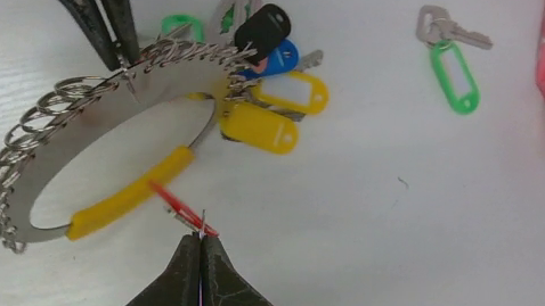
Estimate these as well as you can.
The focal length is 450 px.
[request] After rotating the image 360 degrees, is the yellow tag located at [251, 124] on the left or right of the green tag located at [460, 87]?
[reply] left
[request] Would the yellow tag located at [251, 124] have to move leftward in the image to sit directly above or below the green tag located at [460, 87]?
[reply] no
